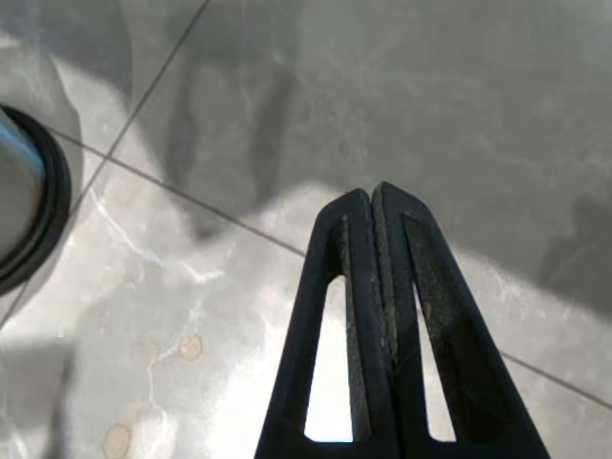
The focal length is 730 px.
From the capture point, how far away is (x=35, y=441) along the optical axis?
0.693m

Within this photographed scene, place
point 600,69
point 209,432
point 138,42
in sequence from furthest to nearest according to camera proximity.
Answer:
1. point 138,42
2. point 600,69
3. point 209,432

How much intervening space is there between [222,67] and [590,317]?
0.456 meters

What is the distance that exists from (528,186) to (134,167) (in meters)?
0.404

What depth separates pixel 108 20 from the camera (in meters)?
0.824

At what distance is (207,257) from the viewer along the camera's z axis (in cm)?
73.1

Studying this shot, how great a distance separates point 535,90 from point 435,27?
0.416 feet

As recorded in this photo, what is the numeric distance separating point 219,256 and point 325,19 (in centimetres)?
28.6

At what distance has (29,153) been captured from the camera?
2.405ft

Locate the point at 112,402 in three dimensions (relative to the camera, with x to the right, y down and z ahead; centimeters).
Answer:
(-18.6, 16.6, 69.8)

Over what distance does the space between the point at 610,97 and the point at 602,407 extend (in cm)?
31.1

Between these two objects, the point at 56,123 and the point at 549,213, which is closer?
the point at 549,213

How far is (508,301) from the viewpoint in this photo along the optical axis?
0.684 meters

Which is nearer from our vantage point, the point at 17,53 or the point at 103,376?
the point at 103,376

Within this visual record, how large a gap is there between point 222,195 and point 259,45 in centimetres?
17.6

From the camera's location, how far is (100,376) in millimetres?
707

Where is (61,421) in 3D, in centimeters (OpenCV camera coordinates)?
(-23.5, 18.5, 69.7)

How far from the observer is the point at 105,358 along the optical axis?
27.99 inches

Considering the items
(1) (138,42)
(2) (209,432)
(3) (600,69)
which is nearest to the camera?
(2) (209,432)

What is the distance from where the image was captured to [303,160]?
0.751 m

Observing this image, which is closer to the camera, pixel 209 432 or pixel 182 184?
pixel 209 432

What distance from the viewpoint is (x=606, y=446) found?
63.5cm

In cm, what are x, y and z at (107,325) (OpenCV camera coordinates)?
(-19.6, 9.5, 72.1)
